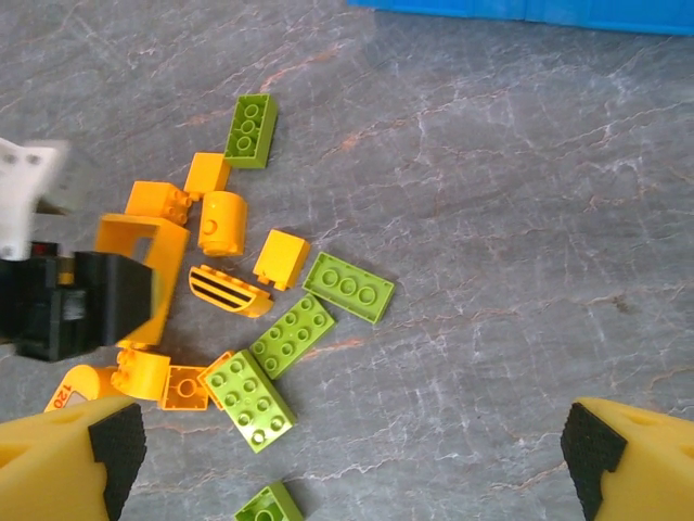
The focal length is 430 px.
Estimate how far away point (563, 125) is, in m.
0.32
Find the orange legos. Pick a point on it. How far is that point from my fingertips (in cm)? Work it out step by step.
Where the fingertips would meet: at (353, 416), depth: about 9.3 cm
Orange legos: at (222, 223), depth: about 34.5 cm
Ahead = object depth - fingertip depth = 34.5 - 9.3 = 25.2 cm
Right of the fingertips: about -10.5 cm
Down from the fingertips: about -6.3 cm
Straight-line distance = sqrt(ahead^2 + right^2 + down^2) = sqrt(25.2^2 + (-10.5)^2 + (-6.3)^2) = 28.0 cm
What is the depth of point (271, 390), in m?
0.30
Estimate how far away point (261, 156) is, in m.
0.37
